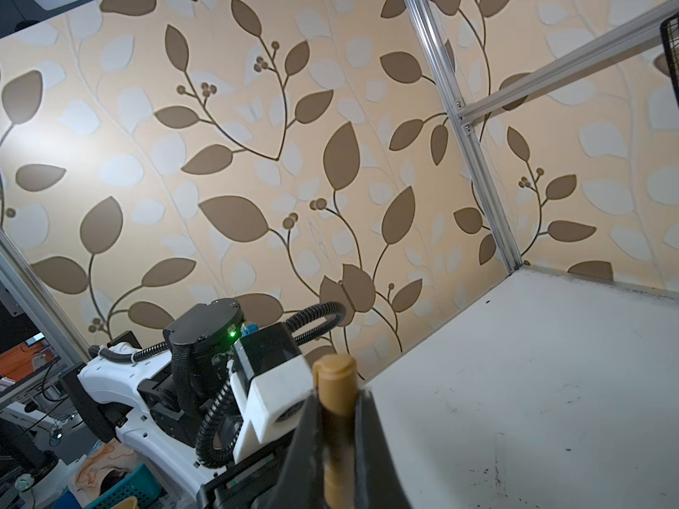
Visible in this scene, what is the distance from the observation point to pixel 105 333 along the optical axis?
618 millimetres

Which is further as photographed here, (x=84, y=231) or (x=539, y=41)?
(x=84, y=231)

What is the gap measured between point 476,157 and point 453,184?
0.09 metres

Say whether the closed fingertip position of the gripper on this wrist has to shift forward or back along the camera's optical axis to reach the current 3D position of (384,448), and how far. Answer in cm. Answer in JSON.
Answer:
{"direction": "back", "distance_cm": 2.5}

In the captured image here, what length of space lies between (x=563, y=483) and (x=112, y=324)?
2.701 ft

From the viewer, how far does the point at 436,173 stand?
0.77 m

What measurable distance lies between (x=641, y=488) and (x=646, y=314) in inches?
11.75

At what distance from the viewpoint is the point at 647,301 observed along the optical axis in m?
0.52

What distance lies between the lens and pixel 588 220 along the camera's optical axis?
60.3 centimetres

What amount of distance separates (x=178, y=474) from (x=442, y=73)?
0.92 meters

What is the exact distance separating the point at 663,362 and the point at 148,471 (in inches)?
39.04

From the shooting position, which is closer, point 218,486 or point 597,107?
point 218,486

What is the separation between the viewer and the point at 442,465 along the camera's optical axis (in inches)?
17.83

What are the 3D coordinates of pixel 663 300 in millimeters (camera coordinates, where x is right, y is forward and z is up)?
(568, 506, -75)

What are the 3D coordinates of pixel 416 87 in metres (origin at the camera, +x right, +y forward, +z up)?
(0.200, 0.733, 0.408)

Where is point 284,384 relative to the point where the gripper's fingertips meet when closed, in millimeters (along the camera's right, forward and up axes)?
(-26, 50, -13)

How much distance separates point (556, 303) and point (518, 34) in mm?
517

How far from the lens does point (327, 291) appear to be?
0.73m

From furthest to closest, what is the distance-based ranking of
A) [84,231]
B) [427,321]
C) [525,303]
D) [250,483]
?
[427,321] > [525,303] > [84,231] > [250,483]

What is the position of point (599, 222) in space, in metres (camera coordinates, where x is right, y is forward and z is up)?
(0.529, 0.585, 0.062)

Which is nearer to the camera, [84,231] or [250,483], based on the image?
[250,483]

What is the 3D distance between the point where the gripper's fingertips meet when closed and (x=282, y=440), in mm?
125

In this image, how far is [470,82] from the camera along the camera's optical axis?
69.3cm

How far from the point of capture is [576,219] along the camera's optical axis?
626mm

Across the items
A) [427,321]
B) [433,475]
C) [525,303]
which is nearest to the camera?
[433,475]

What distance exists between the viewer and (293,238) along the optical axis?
69.3cm

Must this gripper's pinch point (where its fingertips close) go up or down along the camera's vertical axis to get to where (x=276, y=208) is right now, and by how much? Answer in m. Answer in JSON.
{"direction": "up", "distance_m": 0.153}
